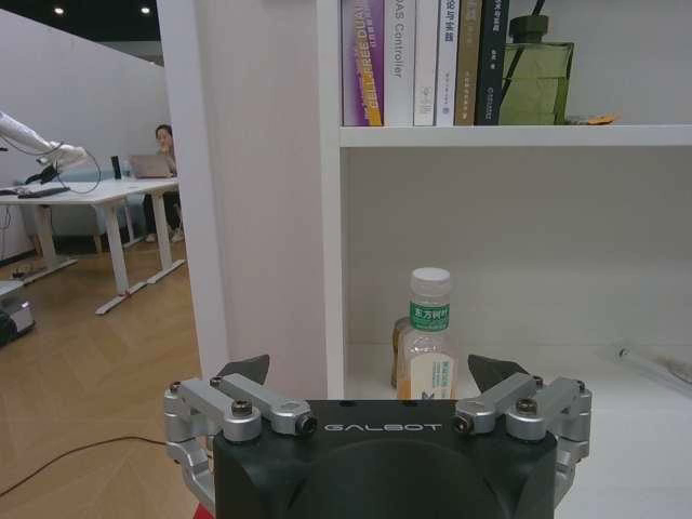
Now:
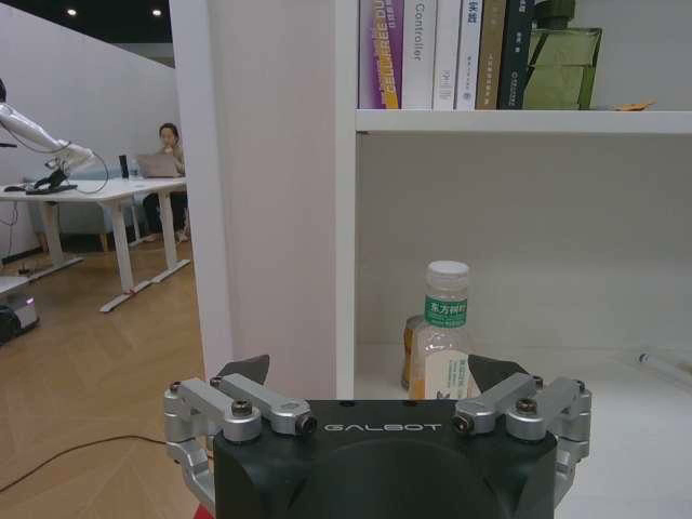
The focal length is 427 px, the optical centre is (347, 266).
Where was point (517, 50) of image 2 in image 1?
[492, 67]
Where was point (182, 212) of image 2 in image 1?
[175, 212]
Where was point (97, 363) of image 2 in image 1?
[95, 366]
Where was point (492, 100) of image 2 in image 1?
[470, 114]
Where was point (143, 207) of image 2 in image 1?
[136, 207]
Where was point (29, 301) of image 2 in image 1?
[25, 305]
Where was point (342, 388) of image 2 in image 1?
[332, 388]
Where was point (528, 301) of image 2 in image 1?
[512, 300]
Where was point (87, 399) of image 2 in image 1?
[85, 401]
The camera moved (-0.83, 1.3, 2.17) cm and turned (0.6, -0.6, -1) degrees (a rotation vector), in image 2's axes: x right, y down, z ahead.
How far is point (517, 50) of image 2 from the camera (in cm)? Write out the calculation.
In image 1: (492, 67)
Lens distortion: small
With the camera's turn undone = (492, 67) rotated by (-0.6, 0.6, 1) degrees = (500, 74)
Shift in y = 74 - 50 = 24 px
Pixels from centre = 74 - 266 = -192 px
Depth = (focal length * move down - pixels from centre * move ahead) / shift = (427 * 1.3 - (-192) * 2.17) / 24 = (555.1 - (-416.64)) / 24 = 971.74 / 24 = 40.5 cm
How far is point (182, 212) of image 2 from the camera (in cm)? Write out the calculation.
In image 1: (175, 212)
Lens distortion: small
With the camera's turn undone = (175, 212) rotated by (-0.6, 0.6, 1) degrees = (181, 214)
Shift in y = 214 - 212 = 2 px, too small to triangulate
Estimated depth ≈ 420.3 cm
